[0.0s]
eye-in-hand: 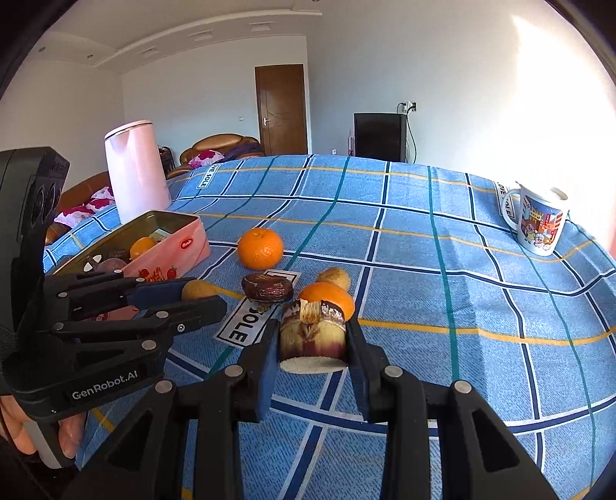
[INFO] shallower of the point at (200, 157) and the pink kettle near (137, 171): pink kettle near (137, 171)
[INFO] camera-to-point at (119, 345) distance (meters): 0.071
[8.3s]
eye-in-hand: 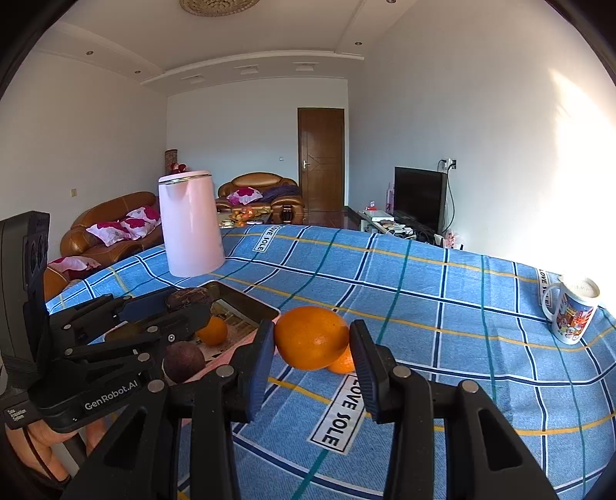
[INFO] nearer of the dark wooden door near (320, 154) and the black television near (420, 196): black television
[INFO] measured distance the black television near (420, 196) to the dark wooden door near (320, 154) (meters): 2.982
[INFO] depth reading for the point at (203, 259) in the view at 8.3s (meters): 0.460
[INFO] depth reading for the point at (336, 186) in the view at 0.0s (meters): 0.389
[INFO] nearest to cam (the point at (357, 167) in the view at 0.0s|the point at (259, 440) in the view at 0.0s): point at (259, 440) in the view at 0.0s
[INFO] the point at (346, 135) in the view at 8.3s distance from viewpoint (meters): 3.975
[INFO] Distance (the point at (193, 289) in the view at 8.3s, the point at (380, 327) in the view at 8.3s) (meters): 0.240
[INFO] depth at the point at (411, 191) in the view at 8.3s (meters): 1.772
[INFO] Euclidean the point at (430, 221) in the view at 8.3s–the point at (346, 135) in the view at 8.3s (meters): 3.256
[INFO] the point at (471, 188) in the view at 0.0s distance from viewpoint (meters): 0.331
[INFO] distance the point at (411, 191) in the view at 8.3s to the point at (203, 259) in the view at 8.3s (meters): 1.785
